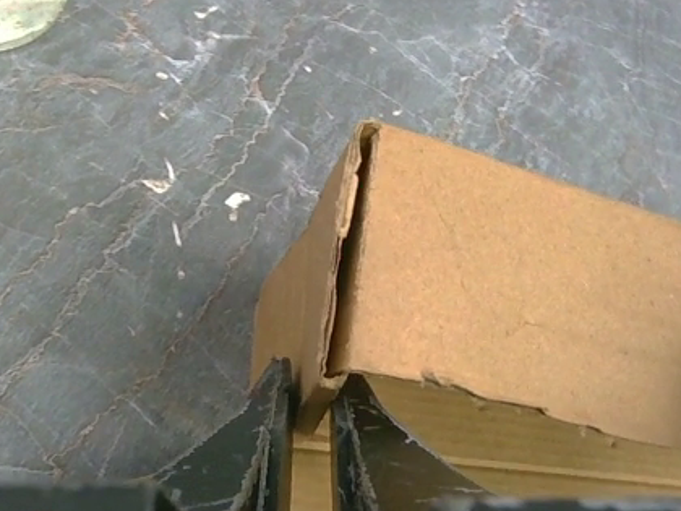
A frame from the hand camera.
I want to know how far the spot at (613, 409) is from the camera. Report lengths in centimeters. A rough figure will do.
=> It's roughly 12 centimeters from the lens.
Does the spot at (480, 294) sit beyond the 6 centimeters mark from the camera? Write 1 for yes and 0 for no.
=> 1
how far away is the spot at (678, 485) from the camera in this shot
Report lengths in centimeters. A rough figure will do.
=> Looks like 21 centimeters.
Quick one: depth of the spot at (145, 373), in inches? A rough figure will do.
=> 7 inches.
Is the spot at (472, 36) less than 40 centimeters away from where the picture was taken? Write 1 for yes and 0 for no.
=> 1
